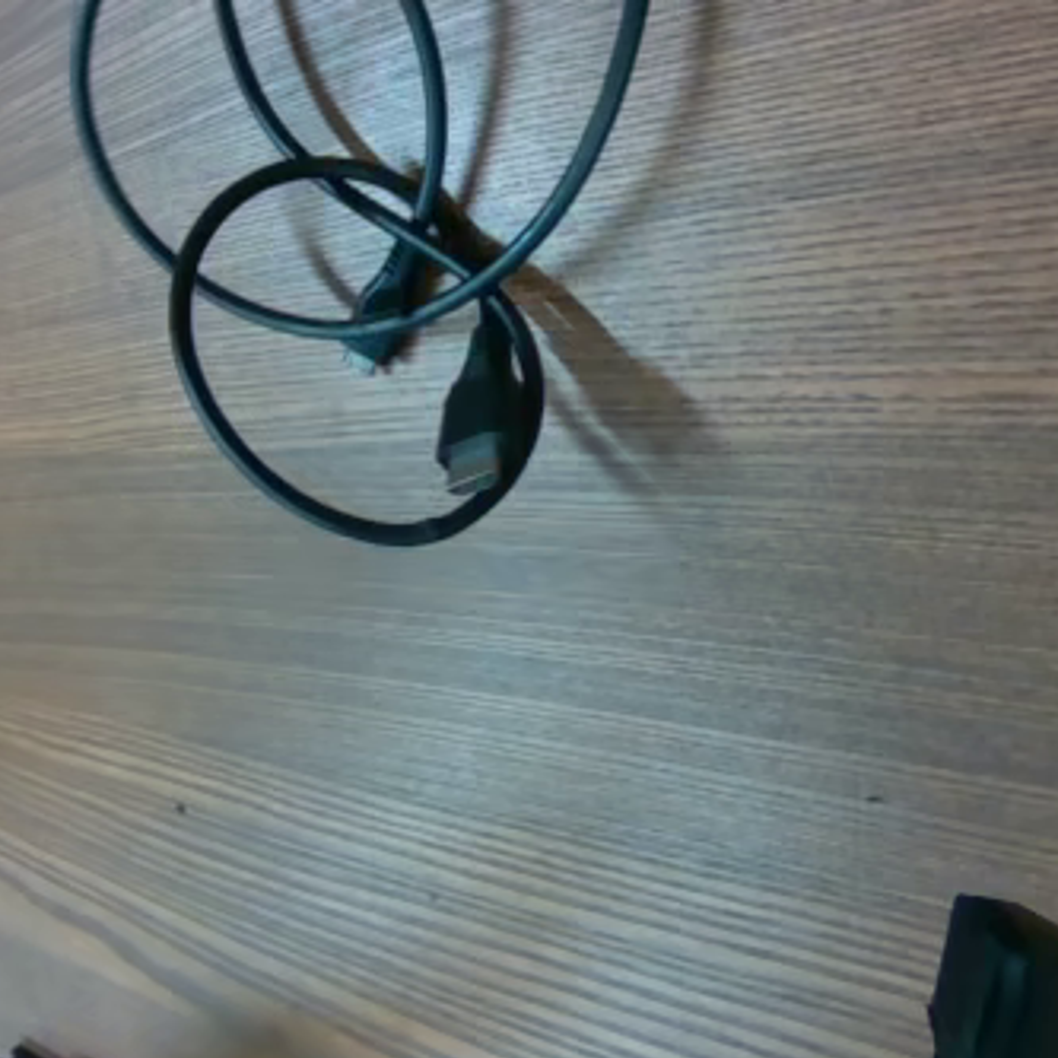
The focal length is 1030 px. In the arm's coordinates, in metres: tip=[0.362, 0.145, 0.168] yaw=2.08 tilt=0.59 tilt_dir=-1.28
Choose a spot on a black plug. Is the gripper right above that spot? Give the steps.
Black plug: at (481, 411)
Spot straight below the gripper: (894, 526)
Offset right in the image: about -0.104 m
Offset up in the image: about 0.019 m
Image right, in the arm's axes = (cos(yaw), sin(yaw)) = (cos(2.08), sin(2.08)) = (-0.487, 0.873)
Image up, in the arm's axes = (-sin(yaw), cos(yaw)) = (-0.873, -0.487)
Move = offset right * image right + offset up * image up = -0.104 * (-0.487, 0.873) + 0.019 * (-0.873, -0.487) = (0.034, -0.100) m
Target = tip + move = (0.362, 0.145) + (0.034, -0.100) = (0.396, 0.045) m
Distance to move = sqrt(0.034^2 + (-0.100)^2) = 0.106 m
Lined up (within 0.02 m)? 0.106 >= 0.02, so no
